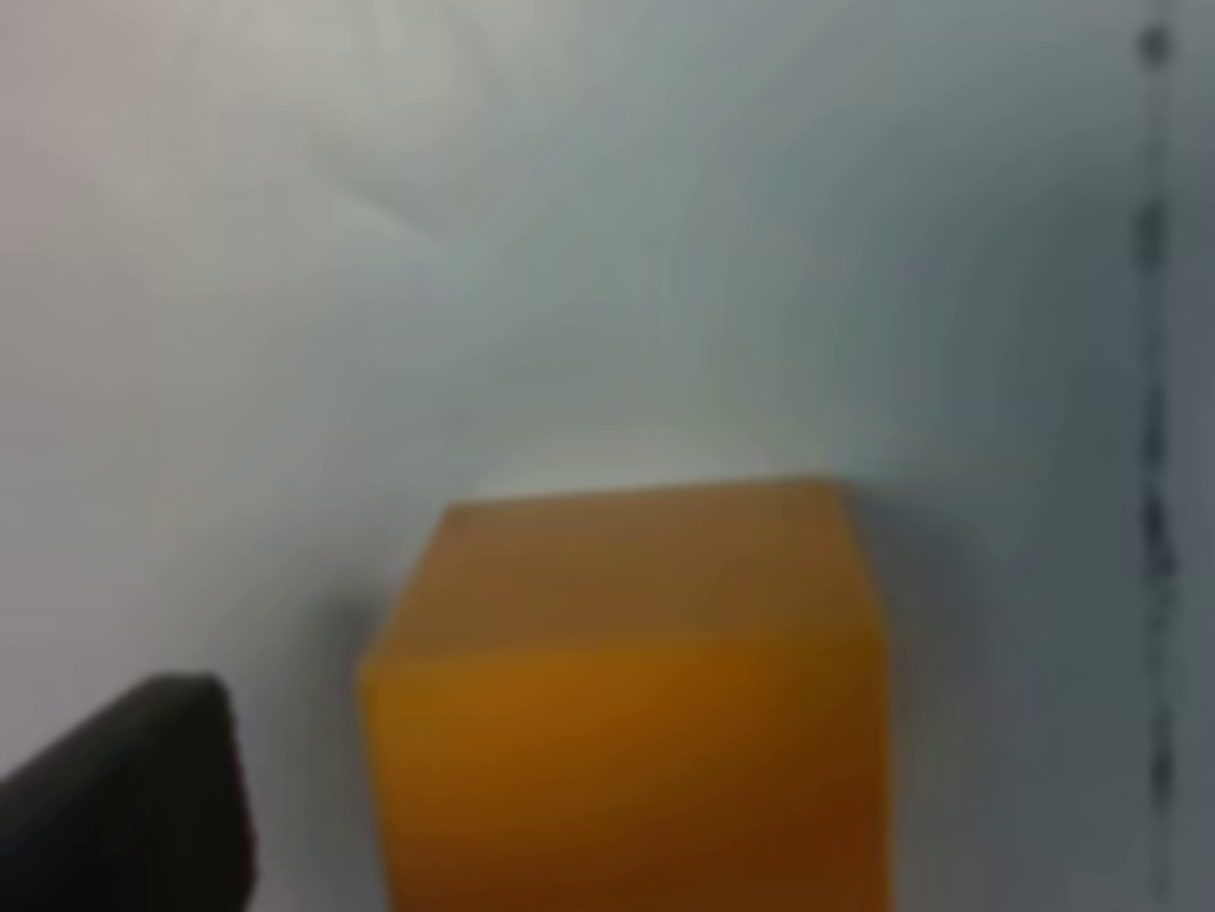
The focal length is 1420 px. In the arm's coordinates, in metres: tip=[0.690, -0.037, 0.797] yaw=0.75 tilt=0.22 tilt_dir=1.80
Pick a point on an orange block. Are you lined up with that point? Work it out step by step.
Orange block: at (634, 721)
Going straight down, the gripper lands at: (774, 701)
Error right in the picture ≈ -0.013 m
Error up in the picture ≈ -0.002 m
Picture right, in the arm's axes = (cos(yaw), sin(yaw)) = (cos(0.75), sin(0.75)) = (0.732, 0.682)
Picture up, in the arm's axes = (-sin(yaw), cos(yaw)) = (-0.682, 0.732)
Move = error right * picture right + error up * picture up = -0.013 * (0.732, 0.682) + (-0.002) * (-0.682, 0.732) = (-0.008, -0.010) m
New position = tip + move = (0.690, -0.037) + (-0.008, -0.010) = (0.682, -0.047) m
Length of the move = sqrt((-0.008)^2 + (-0.010)^2) = 0.013 m
Lined up (within 0.02 m)? 0.013 < 0.02, so yes
